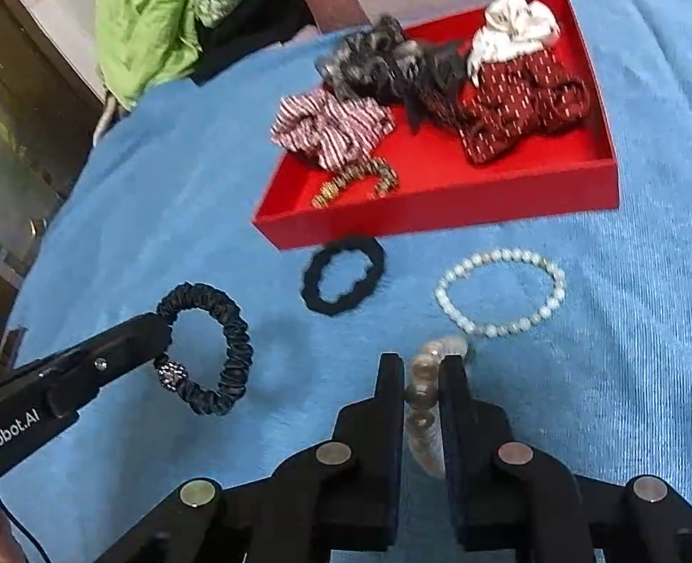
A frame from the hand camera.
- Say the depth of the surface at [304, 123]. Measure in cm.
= 32.0
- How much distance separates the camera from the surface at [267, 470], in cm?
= 21.7
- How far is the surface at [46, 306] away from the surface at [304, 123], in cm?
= 46.1
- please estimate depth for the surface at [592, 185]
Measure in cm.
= 19.1
